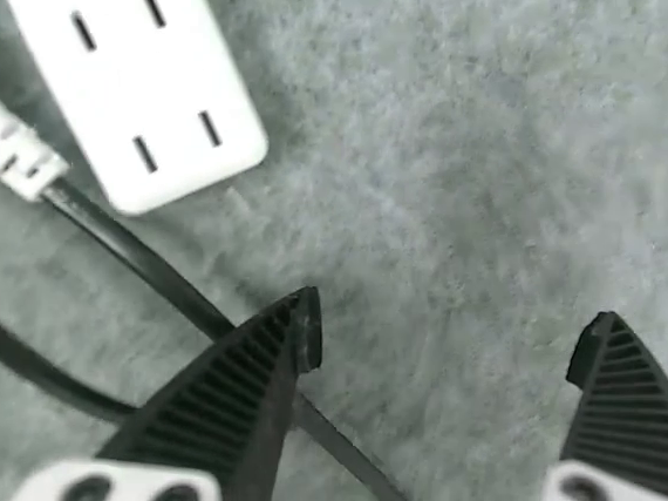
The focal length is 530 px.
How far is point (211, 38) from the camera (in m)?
0.097
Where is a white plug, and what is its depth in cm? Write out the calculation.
Pixel: (127, 45)
Edges: (49, 86), (211, 14)
Span in pixels = sqrt((211 - 49)^2 + (86 - 14)^2) = 177 px
Real span: about 3.0 cm
Distance = focal length * real span / span in pixels = 530 * 3.0 / 177 = 9.0 cm
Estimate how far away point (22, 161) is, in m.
0.101
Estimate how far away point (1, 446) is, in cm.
11.5
